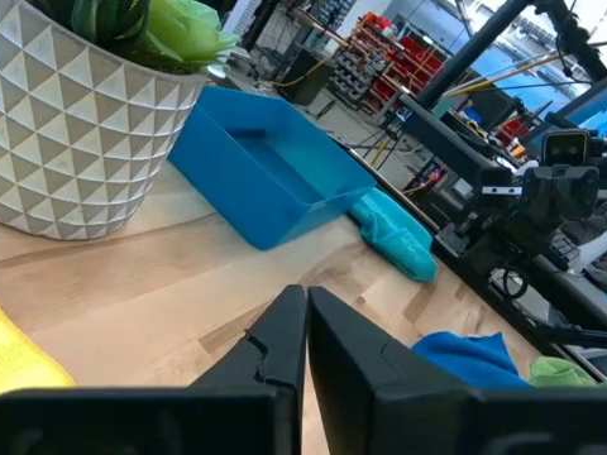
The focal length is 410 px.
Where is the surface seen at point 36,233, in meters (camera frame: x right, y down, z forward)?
(-0.179, 0.004, 0.259)

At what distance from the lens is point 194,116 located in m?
0.420

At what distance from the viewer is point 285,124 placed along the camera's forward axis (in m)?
0.692

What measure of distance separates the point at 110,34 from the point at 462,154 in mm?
1286

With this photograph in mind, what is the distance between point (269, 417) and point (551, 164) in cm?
70.1

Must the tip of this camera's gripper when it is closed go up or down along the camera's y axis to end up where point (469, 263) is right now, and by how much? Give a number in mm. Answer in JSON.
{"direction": "down", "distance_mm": 52}

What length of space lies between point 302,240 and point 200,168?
6.23 inches

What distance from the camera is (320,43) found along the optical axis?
12.593 feet

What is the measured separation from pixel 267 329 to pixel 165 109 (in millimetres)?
204

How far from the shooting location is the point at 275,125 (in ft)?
2.295

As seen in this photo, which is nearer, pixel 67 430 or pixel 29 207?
pixel 67 430

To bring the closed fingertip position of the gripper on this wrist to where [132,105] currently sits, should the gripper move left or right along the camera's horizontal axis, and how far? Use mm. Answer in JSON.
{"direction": "left", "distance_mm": 98}

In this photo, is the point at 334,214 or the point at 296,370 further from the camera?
the point at 334,214

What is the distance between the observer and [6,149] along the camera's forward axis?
21.9cm

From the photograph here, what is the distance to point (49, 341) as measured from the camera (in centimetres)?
22.2

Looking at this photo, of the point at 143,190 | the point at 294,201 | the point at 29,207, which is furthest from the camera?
the point at 294,201

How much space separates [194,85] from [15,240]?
0.159m

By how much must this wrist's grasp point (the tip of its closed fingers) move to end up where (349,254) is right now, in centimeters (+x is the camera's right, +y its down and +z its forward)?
(6.1, 1.7, 46.0)

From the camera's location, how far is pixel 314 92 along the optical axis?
3.969m

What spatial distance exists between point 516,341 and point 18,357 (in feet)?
2.508

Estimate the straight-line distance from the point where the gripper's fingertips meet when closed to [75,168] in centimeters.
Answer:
19.3

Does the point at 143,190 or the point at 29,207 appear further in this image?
the point at 143,190

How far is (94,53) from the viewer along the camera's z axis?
0.199 metres

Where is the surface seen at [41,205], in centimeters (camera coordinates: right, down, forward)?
(-16.5, -1.4, 24.3)

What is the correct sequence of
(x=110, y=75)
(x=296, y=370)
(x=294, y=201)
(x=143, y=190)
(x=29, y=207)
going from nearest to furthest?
(x=296, y=370)
(x=110, y=75)
(x=29, y=207)
(x=143, y=190)
(x=294, y=201)

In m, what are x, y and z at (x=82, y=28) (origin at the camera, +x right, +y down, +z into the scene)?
(-0.115, -0.104, 0.203)

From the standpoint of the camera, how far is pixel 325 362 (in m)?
0.083
